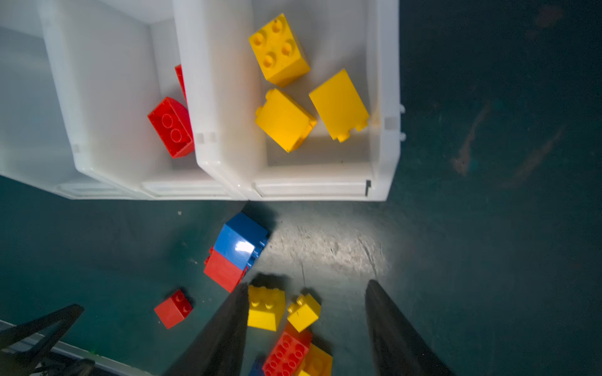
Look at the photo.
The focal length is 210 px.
Query: If this camera image were flipped horizontally twice, which side of the red lego located at (170, 119) would the square yellow lego located at (335, 97) be on: right or left?
1) left
2) right
Result: 2
Query: In a mirror-image copy of this picture, where would the small yellow lego located at (283, 119) be relative to the red lego located at (170, 119): left or right?
1) right
2) left
Result: 2
